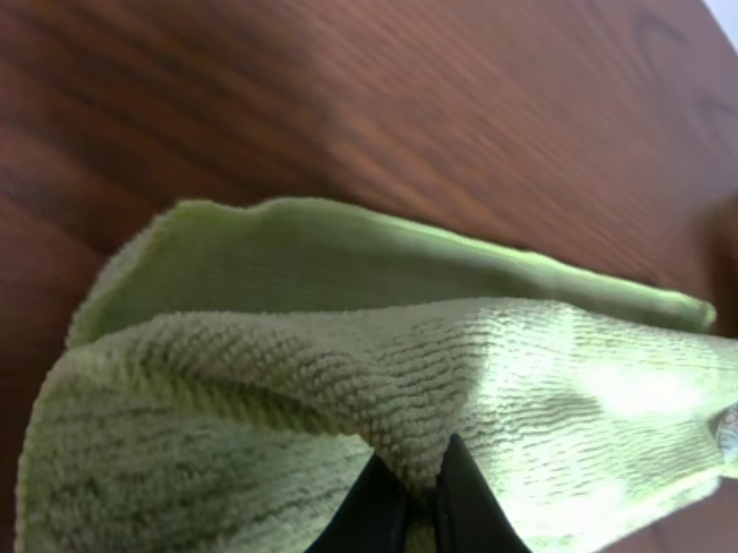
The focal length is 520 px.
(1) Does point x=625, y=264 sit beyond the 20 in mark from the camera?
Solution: no
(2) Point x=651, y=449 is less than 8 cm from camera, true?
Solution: no
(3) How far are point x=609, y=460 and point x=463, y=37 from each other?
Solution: I'd say 17.5 cm.
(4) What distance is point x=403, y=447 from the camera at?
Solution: 8.2 cm from the camera.
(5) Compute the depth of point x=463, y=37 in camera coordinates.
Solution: 21.0 cm or so.
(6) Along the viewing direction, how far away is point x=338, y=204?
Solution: Point x=338, y=204 sits about 16.2 cm away.
